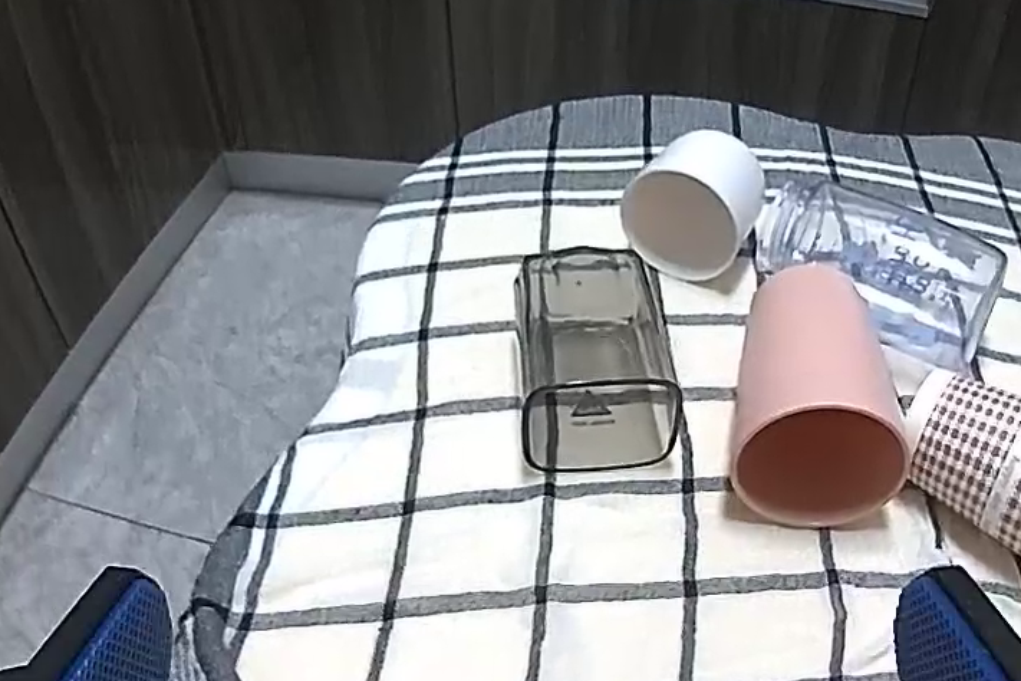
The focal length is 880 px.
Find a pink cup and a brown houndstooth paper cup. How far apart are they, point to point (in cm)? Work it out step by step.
Pink cup: at (817, 454), depth: about 37.4 cm
Brown houndstooth paper cup: at (1017, 467), depth: about 32.0 cm
Difference in the image plane: about 7.2 cm
Depth difference = 37.4 - 32.0 = 5.4 cm
Straight-line distance = sqrt(difference in the image plane^2 + depth difference^2) = sqrt(7.2^2 + 5.4^2) = 9.0 cm
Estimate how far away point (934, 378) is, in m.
0.360
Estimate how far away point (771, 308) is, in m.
0.389
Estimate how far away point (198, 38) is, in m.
1.184
